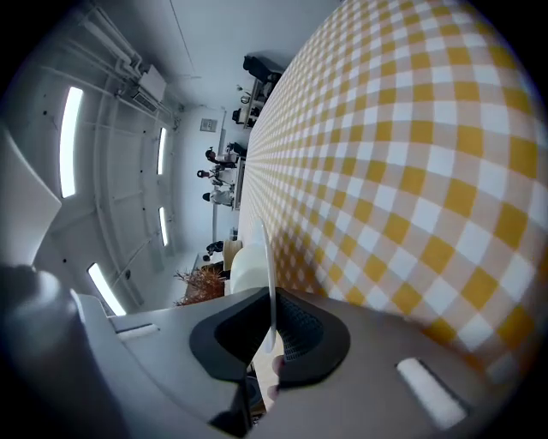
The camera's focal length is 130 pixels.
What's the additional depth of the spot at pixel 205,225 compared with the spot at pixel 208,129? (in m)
1.30

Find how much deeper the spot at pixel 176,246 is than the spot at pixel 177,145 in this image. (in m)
1.29

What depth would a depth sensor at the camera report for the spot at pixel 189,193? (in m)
4.14

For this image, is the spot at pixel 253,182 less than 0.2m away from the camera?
No

